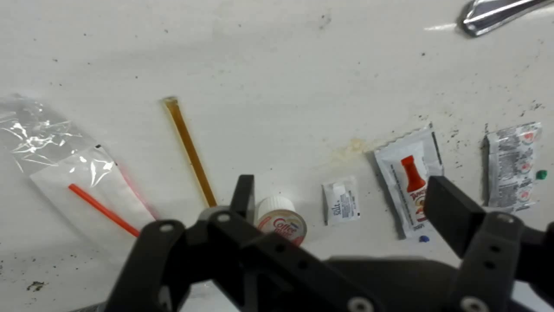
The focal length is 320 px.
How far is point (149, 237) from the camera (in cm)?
10.2
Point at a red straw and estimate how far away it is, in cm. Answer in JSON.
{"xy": [104, 210], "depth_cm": 20.9}
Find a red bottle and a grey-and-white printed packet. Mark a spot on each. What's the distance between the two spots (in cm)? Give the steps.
Red bottle: at (413, 178), depth ≈ 22.8 cm
Grey-and-white printed packet: at (513, 166), depth ≈ 23.3 cm
Gap across the image ≈ 7.5 cm
Depth gap = 23.3 − 22.8 = 0.5 cm
Straight-line distance = √(gap across the image² + depth gap²) = √(7.5² + 0.5²) = 7.5 cm
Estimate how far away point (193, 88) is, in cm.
19.7
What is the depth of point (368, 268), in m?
0.09
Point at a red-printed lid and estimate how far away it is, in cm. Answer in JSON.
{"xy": [283, 225], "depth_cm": 21.1}
